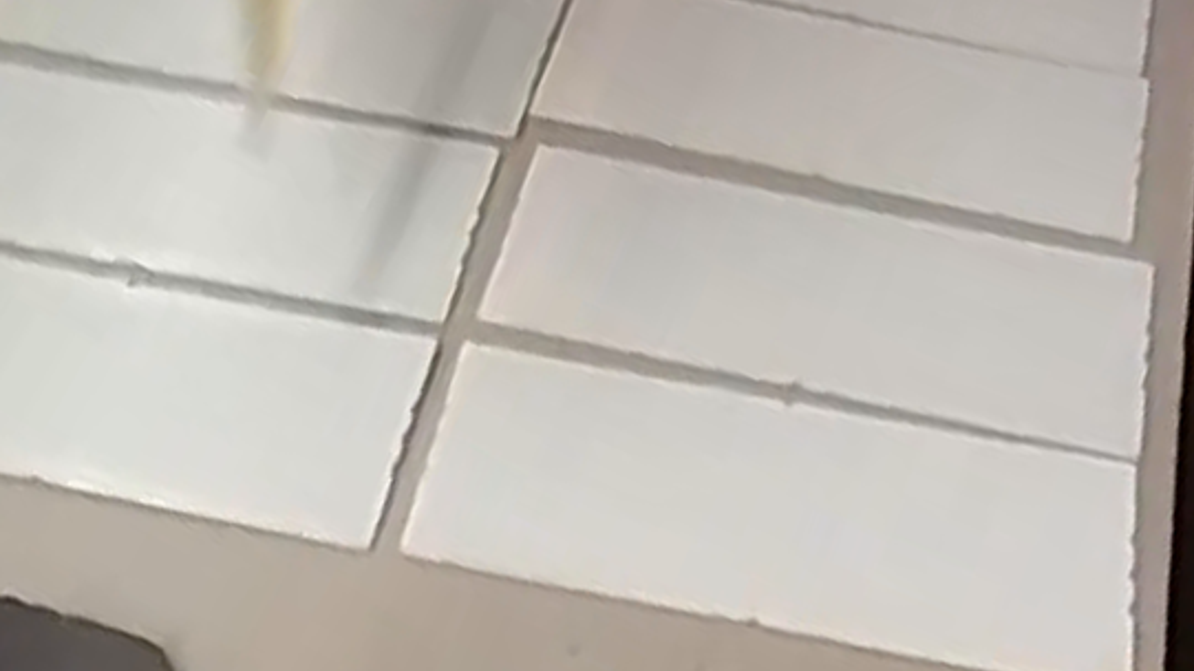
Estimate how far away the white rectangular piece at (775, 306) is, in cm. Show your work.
Edge pixels: (506, 233), (1145, 370)
Real size ≈ 15.1 cm
Size in pixels = √((1145 - 506)² + (370 - 233)²) = 654 px
Focal length ≈ 1670 px
Depth = focal length × real size / size in pixels = 1670 × 15.1 / 654 = 38.6 cm
